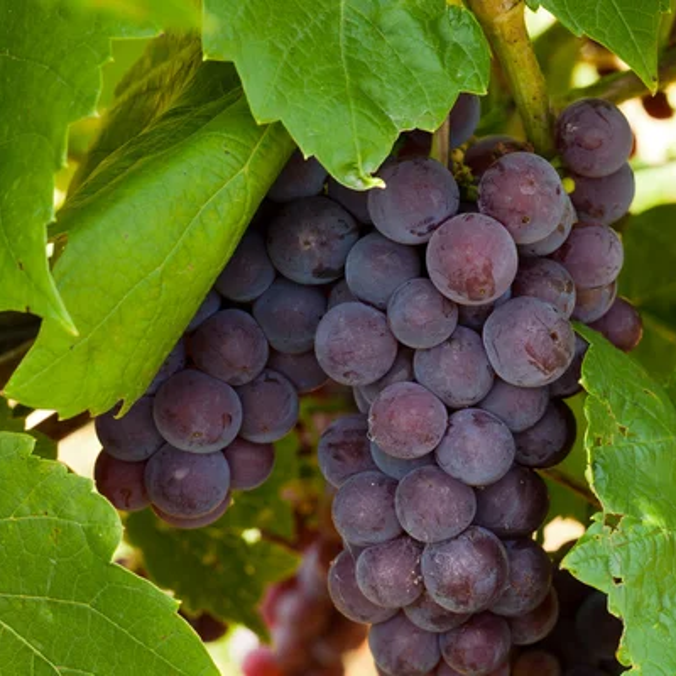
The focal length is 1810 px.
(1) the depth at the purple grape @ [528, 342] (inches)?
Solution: Its depth is about 13.8 inches.
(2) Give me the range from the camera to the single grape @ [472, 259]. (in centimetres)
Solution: 34.5 centimetres or so.
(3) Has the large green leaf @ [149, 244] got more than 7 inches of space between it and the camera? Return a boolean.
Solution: True
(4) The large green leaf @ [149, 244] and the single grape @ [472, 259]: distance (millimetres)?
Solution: Straight line: 61 millimetres.
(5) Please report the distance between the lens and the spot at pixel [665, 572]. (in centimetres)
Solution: The spot at pixel [665, 572] sits about 35.6 centimetres away.
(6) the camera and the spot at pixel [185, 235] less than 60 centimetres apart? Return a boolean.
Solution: True
